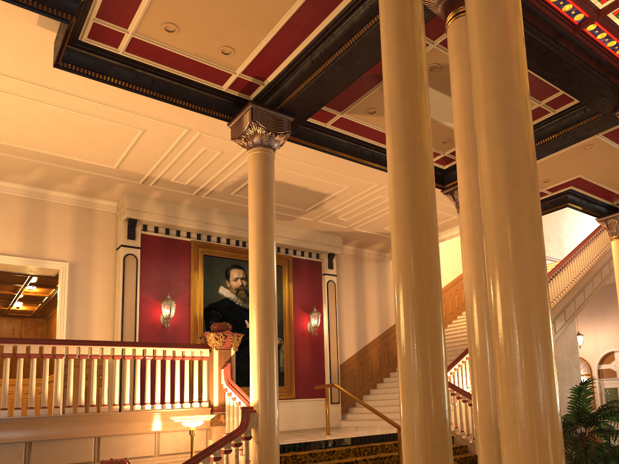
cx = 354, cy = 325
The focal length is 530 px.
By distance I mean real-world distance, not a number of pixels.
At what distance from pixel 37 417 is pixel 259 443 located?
2506mm

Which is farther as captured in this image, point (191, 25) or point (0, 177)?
point (0, 177)

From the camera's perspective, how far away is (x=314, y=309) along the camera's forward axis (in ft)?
41.8

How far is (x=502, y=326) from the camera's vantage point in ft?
9.99

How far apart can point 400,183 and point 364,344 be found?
10515 millimetres

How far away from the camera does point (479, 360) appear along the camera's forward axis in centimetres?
417

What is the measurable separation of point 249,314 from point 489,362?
11.3 feet

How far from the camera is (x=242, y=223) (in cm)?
1167

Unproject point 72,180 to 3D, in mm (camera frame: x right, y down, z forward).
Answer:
(-5078, -2629, 9507)

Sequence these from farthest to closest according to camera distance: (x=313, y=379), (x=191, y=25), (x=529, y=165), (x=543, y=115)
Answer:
(x=313, y=379) > (x=543, y=115) > (x=191, y=25) > (x=529, y=165)

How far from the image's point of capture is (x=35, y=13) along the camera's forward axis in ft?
18.3

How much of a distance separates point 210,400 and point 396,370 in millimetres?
8074

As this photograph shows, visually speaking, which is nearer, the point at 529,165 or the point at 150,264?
the point at 529,165

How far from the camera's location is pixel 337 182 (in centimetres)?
1020

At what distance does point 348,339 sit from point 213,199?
17.0ft

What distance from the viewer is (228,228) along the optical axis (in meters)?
11.5

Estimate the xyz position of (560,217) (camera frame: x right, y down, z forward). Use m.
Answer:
(8.63, -4.51, 21.83)

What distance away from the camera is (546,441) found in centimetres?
287

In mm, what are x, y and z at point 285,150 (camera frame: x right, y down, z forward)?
(-1136, -2943, 8811)

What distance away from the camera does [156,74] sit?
6.41m

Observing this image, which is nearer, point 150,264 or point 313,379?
point 150,264

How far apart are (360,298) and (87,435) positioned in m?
9.02

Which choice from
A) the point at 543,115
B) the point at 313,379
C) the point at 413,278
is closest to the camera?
the point at 413,278
